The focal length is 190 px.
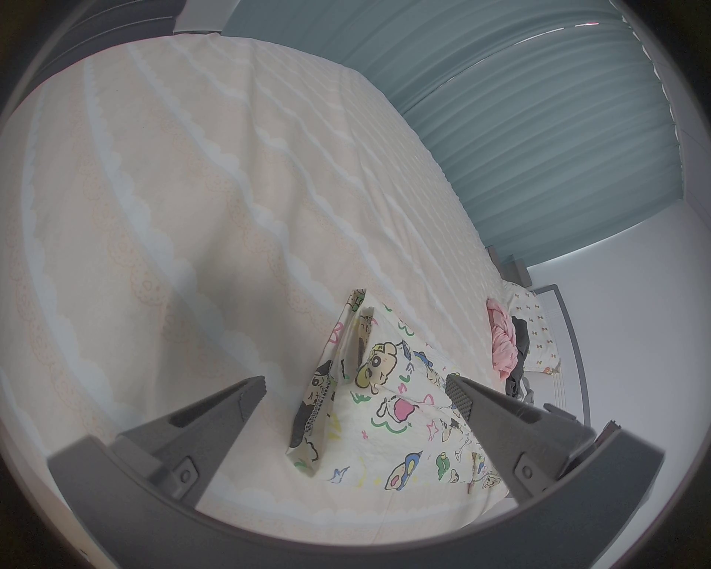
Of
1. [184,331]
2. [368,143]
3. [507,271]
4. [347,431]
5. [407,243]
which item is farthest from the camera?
[507,271]

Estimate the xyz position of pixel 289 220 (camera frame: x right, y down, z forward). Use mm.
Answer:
(-55, -54, 154)

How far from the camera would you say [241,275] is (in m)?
0.12

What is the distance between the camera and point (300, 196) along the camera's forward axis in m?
0.17

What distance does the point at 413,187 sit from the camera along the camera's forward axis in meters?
0.43

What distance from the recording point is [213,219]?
0.11 meters

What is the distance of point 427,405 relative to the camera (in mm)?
161

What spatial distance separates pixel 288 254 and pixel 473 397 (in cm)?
14.8

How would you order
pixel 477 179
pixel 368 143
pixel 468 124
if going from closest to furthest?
pixel 368 143
pixel 468 124
pixel 477 179

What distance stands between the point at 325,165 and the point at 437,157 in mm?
1294

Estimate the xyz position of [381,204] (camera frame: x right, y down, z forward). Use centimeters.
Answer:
(4.1, -12.2, 27.9)

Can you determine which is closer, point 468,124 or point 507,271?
point 468,124

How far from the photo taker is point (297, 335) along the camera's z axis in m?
0.13

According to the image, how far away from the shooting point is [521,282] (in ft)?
4.34

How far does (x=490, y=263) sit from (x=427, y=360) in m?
1.20

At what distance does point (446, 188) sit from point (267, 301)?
979 mm

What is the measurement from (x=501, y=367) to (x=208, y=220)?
750 mm

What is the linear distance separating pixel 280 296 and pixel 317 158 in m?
0.18

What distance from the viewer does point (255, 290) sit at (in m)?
0.12

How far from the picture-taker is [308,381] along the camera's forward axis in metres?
0.13

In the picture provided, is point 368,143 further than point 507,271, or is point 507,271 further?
point 507,271

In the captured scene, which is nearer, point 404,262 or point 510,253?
point 404,262

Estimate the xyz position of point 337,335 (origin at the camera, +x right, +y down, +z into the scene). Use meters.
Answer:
(-0.015, 0.042, 0.156)
